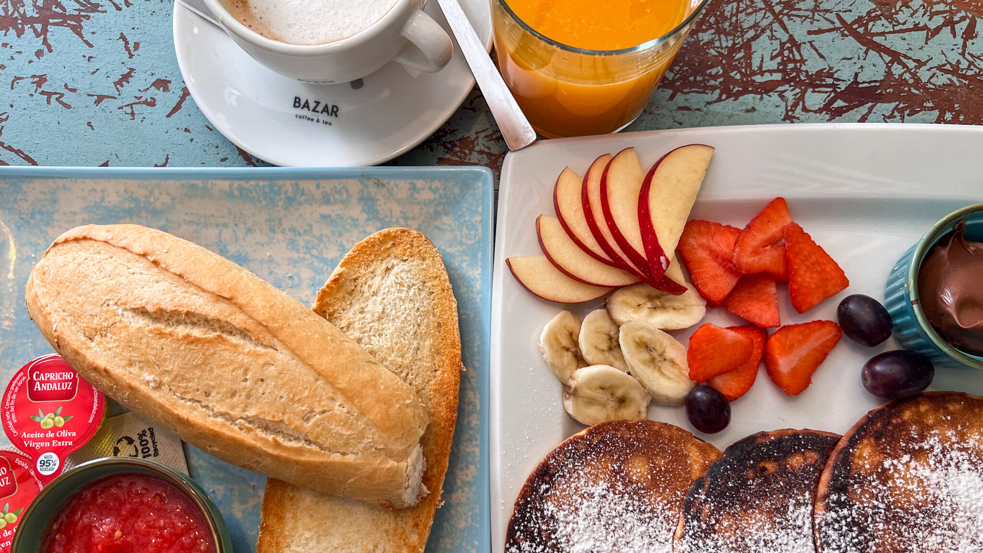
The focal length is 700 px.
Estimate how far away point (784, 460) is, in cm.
30.1
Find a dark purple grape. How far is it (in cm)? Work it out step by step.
Location: (896, 374)
Endpoints: (860, 378), (934, 369)
Size in pixels = sqrt((934 - 860)^2 + (378 - 369)^2) = 75 px
Real size ≈ 3.2 cm
Depth = focal length * real size / size in pixels = 700 * 3.2 / 75 = 29.9 cm
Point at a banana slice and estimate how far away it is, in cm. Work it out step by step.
Location: (657, 307)
Endpoints: (606, 304), (706, 310)
Size in pixels = sqrt((706 - 606)^2 + (310 - 304)^2) = 100 px
Real size ≈ 4.5 cm
Depth = focal length * real size / size in pixels = 700 * 4.5 / 100 = 31.5 cm
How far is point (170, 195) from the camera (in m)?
0.329
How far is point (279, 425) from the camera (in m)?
0.278
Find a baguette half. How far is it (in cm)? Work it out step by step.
Location: (229, 363)
Endpoints: (43, 260), (421, 469)
Size in pixels = sqrt((421 - 43)^2 + (469 - 260)^2) = 432 px
Real size ≈ 17.3 cm
Depth = focal length * real size / size in pixels = 700 * 17.3 / 432 = 28.0 cm
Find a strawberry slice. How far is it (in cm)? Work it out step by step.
Location: (810, 270)
Endpoints: (793, 222), (821, 302)
Size in pixels = sqrt((821 - 793)^2 + (302 - 222)^2) = 85 px
Real size ≈ 3.8 cm
Depth = focal length * real size / size in pixels = 700 * 3.8 / 85 = 31.3 cm
